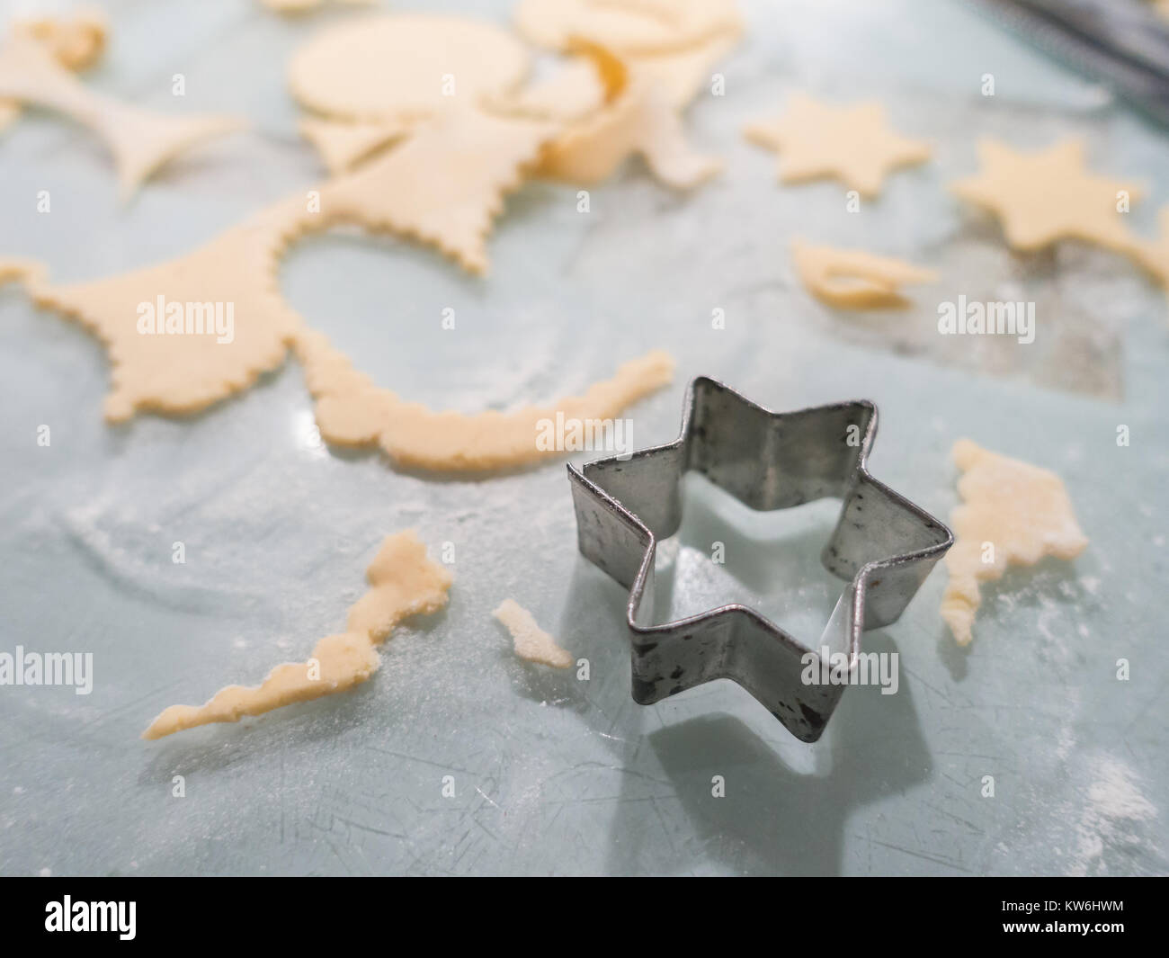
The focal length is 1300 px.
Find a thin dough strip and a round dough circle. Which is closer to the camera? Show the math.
Thin dough strip: at (456, 429), depth ≈ 22.0 cm
Round dough circle: at (404, 66), depth ≈ 30.1 cm
Compare the depths: 22.0 < 30.1
Closer to the camera: thin dough strip
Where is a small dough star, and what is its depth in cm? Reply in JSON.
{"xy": [1048, 198], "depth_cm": 26.5}
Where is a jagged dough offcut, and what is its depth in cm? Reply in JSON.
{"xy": [263, 331], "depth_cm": 23.5}
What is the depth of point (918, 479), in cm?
21.8
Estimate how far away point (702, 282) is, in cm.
25.1
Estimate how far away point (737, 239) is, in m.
0.261
